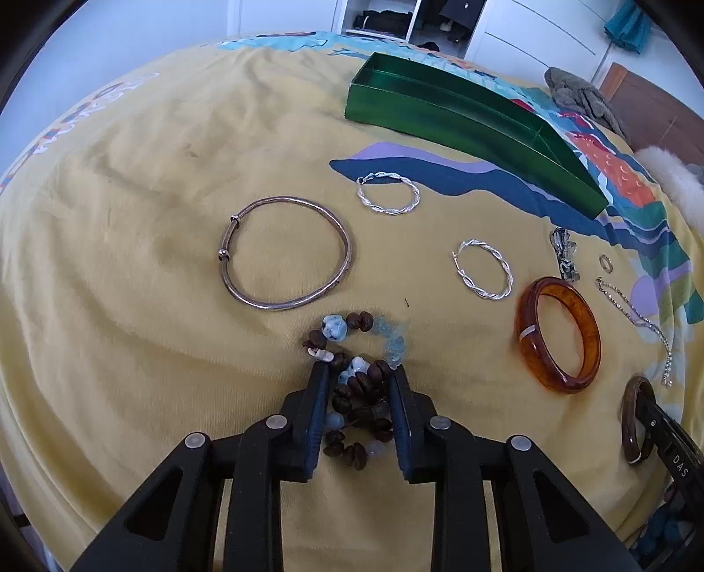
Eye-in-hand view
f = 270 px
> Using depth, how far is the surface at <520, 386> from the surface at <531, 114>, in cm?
I'd say 44.0 cm.
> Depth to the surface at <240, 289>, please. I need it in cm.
Close to 11.5 cm.
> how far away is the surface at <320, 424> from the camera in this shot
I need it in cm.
I'd estimate 8.2 cm.
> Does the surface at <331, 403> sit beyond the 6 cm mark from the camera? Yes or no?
yes
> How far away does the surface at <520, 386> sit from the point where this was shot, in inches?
I'd say 4.5 in.
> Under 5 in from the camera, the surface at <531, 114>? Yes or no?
no
